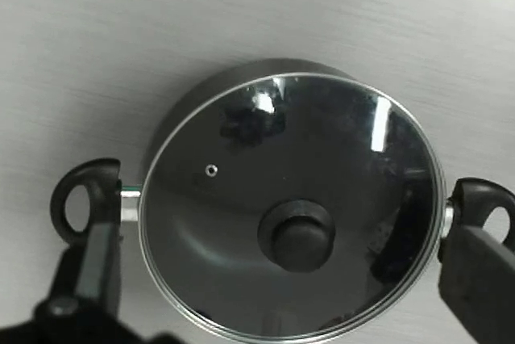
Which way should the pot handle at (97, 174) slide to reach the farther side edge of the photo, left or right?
Right.
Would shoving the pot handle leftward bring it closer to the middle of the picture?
No.
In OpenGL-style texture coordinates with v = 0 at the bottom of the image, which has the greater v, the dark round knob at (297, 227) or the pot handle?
The pot handle.
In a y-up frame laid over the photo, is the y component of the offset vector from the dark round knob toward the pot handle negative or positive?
Positive.
